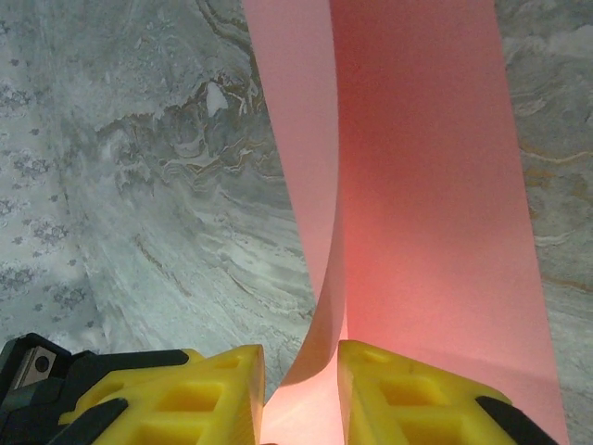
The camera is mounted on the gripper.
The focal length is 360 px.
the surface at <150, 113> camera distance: 270 mm
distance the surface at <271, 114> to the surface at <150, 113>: 143 mm
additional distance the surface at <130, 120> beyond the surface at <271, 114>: 135 mm
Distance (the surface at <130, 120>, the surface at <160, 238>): 104 mm
